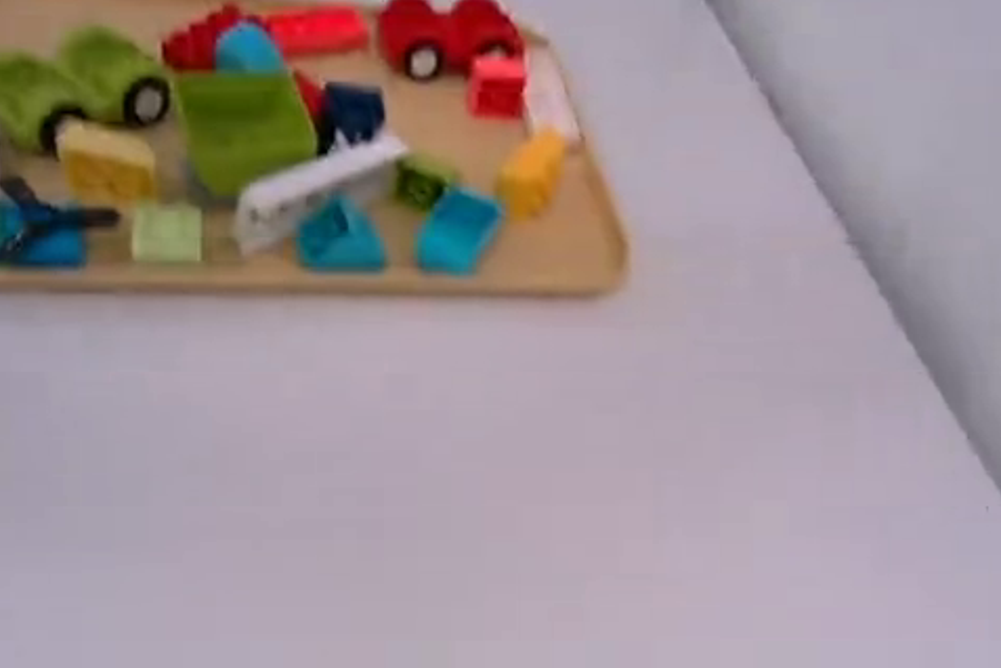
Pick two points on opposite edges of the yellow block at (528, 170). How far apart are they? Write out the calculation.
True span ~ 3.2 cm
Edge pixels: (507, 160), (555, 184)
Span in the image = sqrt((555 - 507)**2 + (184 - 160)**2) = 54 px
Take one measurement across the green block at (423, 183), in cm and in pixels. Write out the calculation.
True span ~ 2.8 cm
Edge pixels: (397, 173), (444, 191)
Span in the image = sqrt((444 - 397)**2 + (191 - 173)**2) = 50 px
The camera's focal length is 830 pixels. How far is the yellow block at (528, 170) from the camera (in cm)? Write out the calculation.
Depth = focal length * true span / span in the image = 830 * 3.2 / 54 = 49.2 cm
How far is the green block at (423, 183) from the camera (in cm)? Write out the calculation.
Depth = focal length * true span / span in the image = 830 * 2.8 / 50 = 46.5 cm
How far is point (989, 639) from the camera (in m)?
0.39
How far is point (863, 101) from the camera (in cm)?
57.2
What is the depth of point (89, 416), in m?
0.36
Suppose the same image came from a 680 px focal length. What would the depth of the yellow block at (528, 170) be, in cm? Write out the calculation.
Depth = focal length * true span / span in the image = 680 * 3.2 / 54 = 40.3 cm
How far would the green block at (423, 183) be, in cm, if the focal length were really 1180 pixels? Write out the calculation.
Depth = focal length * true span / span in the image = 1180 * 2.8 / 50 = 66.1 cm
